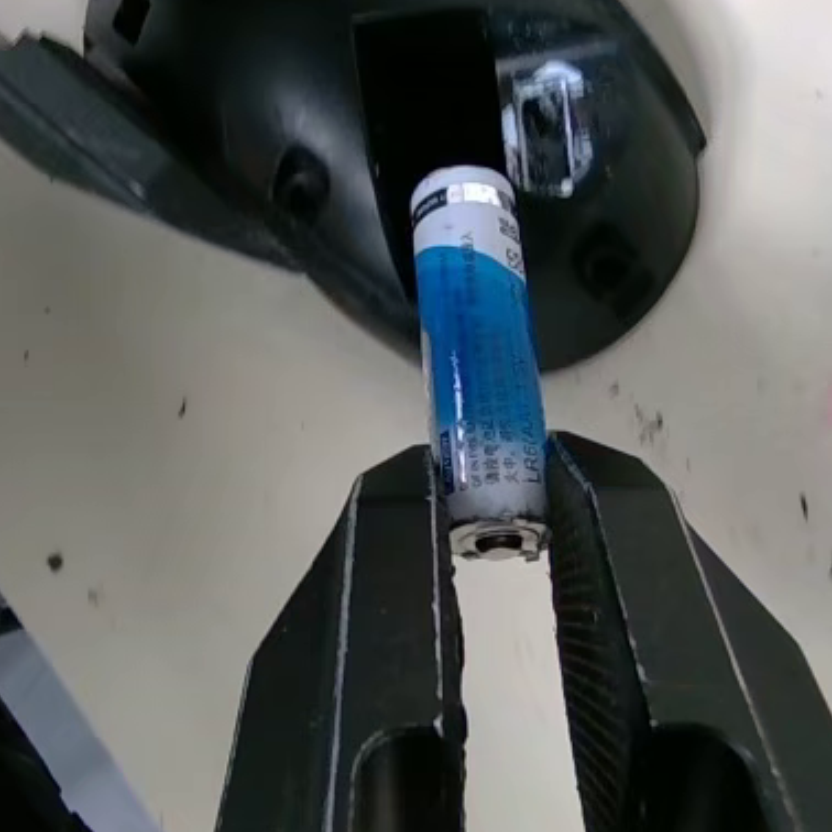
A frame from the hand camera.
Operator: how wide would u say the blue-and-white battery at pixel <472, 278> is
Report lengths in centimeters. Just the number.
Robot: 1.3
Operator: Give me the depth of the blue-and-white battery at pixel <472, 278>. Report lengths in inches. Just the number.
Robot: 4.2
